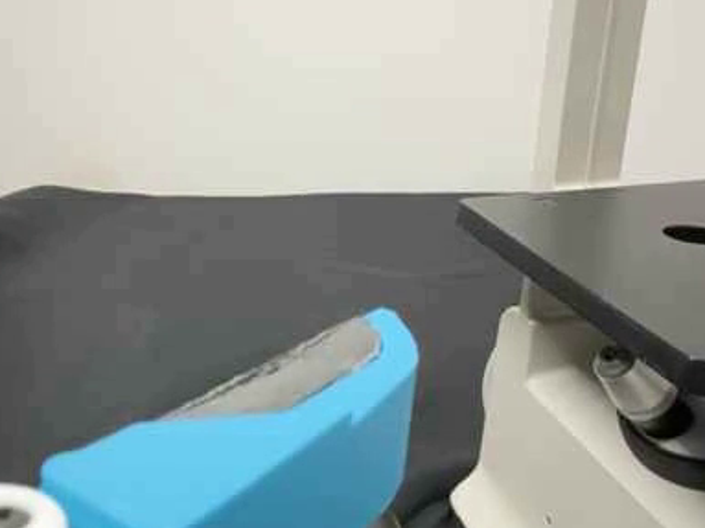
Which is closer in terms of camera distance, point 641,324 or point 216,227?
point 641,324

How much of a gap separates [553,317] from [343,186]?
63.7 cm

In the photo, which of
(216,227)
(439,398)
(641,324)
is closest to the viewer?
(641,324)

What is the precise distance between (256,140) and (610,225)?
68.8cm

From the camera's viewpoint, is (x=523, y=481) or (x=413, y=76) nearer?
(x=523, y=481)

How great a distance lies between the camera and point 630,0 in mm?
406

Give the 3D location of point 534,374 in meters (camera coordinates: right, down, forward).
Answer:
(0.091, 0.055, 0.414)

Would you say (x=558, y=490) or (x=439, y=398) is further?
(x=439, y=398)

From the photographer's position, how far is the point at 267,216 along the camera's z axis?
93.3cm

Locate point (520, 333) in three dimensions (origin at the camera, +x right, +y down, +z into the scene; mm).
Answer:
(84, 35, 416)

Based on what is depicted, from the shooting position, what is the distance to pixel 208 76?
0.96m

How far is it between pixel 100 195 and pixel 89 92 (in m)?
0.13

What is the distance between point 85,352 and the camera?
0.62m

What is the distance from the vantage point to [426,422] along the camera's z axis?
1.760 ft

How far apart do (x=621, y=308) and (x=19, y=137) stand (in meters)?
0.87

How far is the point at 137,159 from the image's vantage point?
99.0 centimetres

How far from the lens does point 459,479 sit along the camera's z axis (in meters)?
0.48

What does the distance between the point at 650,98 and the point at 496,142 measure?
0.18 meters

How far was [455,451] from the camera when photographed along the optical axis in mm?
502

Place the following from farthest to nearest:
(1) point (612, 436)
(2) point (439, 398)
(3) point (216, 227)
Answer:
(3) point (216, 227)
(2) point (439, 398)
(1) point (612, 436)

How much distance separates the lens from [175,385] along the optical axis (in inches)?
22.87

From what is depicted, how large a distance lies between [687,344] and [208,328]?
463 millimetres

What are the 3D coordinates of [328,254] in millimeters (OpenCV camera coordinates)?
(-25, -10, 825)
